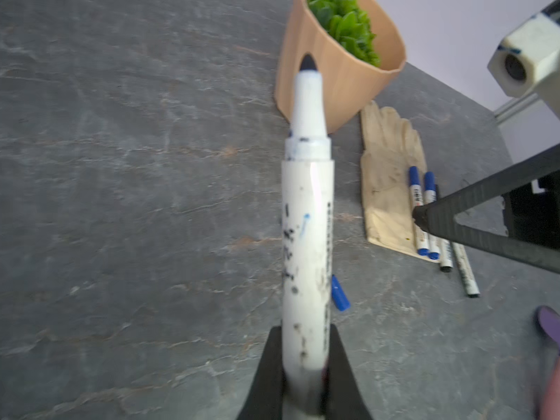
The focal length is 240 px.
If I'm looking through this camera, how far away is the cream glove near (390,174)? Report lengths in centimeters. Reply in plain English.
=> It's roughly 34.6 cm from the lens.
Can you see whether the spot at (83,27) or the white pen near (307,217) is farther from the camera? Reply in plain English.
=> The spot at (83,27) is more distant.
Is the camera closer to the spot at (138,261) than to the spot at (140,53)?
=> yes
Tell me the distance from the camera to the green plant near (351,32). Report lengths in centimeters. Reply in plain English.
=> 22.1 cm from the camera.
